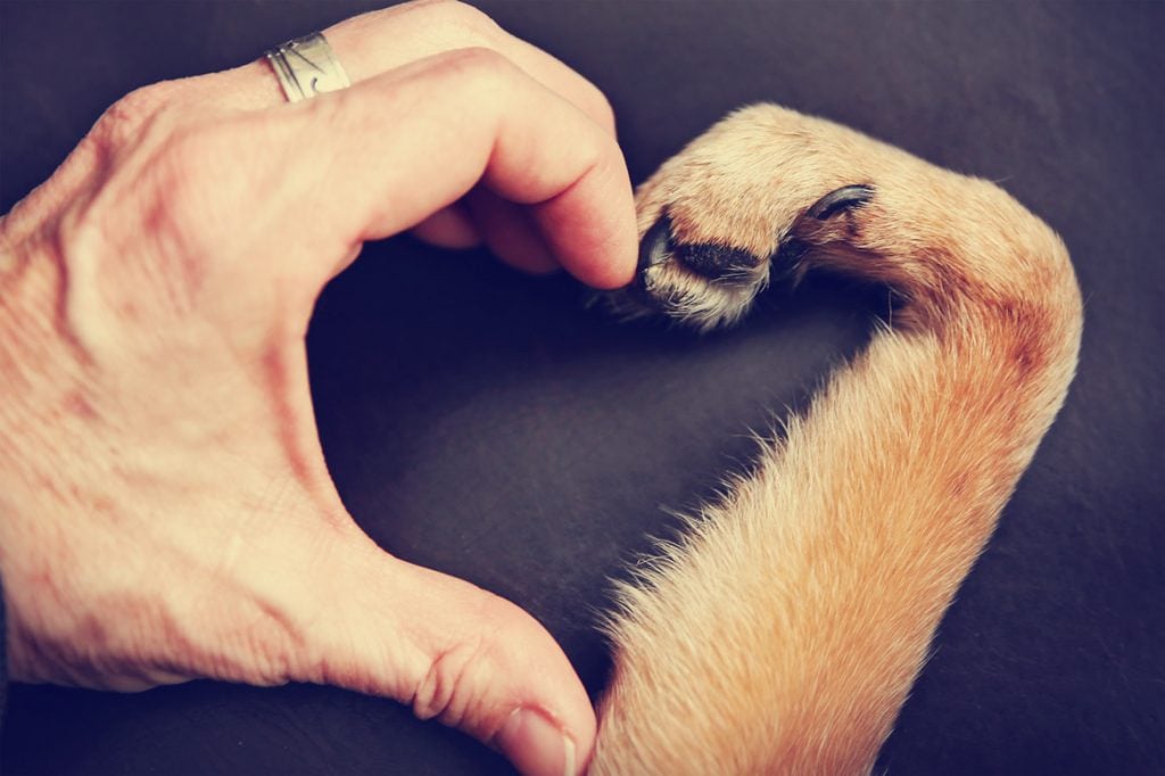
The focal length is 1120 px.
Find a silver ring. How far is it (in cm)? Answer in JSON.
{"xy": [307, 67], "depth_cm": 19.0}
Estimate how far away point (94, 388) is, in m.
0.18
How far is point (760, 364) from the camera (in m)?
0.22
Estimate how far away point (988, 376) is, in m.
0.20
